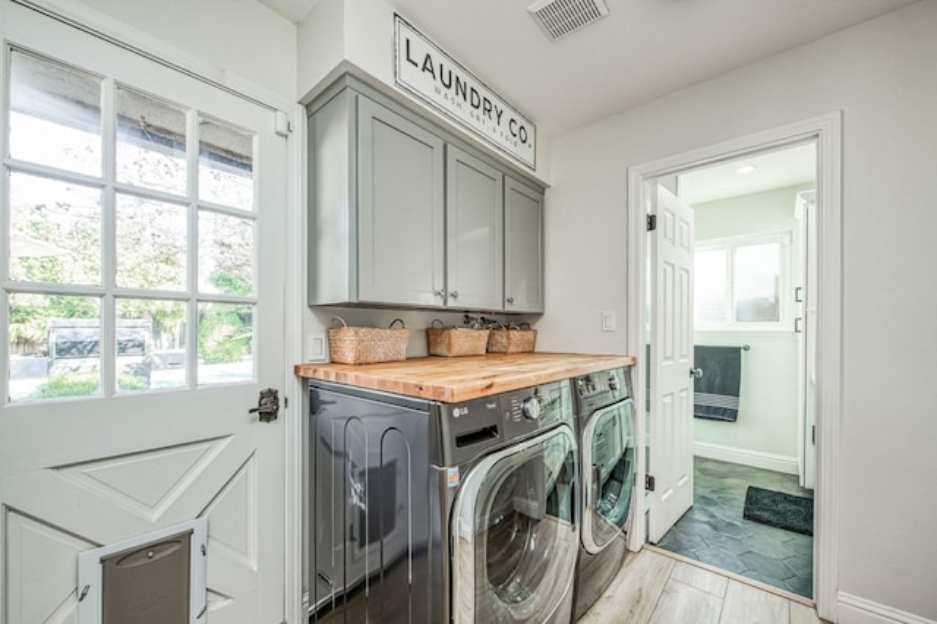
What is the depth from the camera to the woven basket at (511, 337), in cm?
236.1
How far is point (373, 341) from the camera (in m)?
1.634
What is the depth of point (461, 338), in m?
2.061
